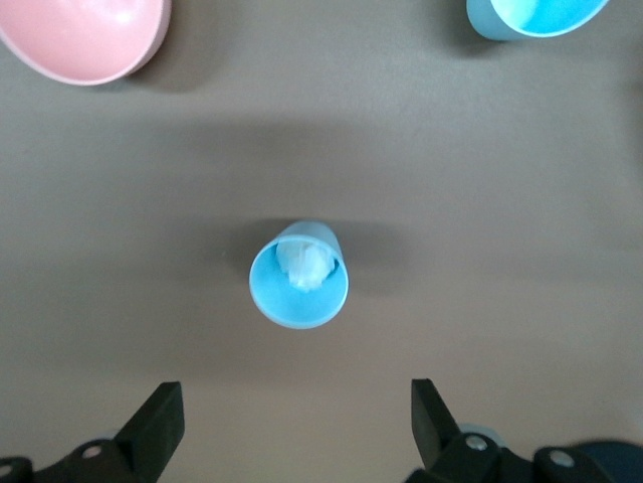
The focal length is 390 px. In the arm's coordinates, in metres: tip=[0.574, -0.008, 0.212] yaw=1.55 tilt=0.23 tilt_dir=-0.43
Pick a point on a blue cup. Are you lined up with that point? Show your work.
Blue cup: at (293, 307)
Spot straight below the gripper: (329, 238)
Error right in the picture ≈ -0.029 m
Error up in the picture ≈ -0.051 m
Picture right, in the arm's axes = (cos(yaw), sin(yaw)) = (cos(1.55), sin(1.55)) = (0.021, 1.000)
Picture up, in the arm's axes = (-sin(yaw), cos(yaw)) = (-1.000, 0.021)
Move = error right * picture right + error up * picture up = -0.029 * (0.021, 1.000) + (-0.051) * (-1.000, 0.021) = (0.050, -0.030) m
Goal = tip + move = (0.574, -0.008) + (0.050, -0.030) = (0.624, -0.038) m
Length of the move = sqrt(0.050^2 + (-0.030)^2) = 0.058 m
Lined up (within 0.02 m)? 0.058 >= 0.02, so no
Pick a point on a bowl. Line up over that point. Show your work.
Bowl: at (81, 42)
Spot straight below the gripper: (329, 238)
Error right in the picture ≈ -0.200 m
Error up in the picture ≈ 0.164 m
Picture right, in the arm's axes = (cos(yaw), sin(yaw)) = (cos(1.55), sin(1.55)) = (0.021, 1.000)
Picture up, in the arm's axes = (-sin(yaw), cos(yaw)) = (-1.000, 0.021)
Move = error right * picture right + error up * picture up = -0.200 * (0.021, 1.000) + 0.164 * (-1.000, 0.021) = (-0.168, -0.197) m
Goal = tip + move = (0.574, -0.008) + (-0.168, -0.197) = (0.406, -0.205) m
Length of the move = sqrt((-0.168)^2 + (-0.197)^2) = 0.259 m
Lined up before moving (within 0.02 m)? 0.259 >= 0.02, so no
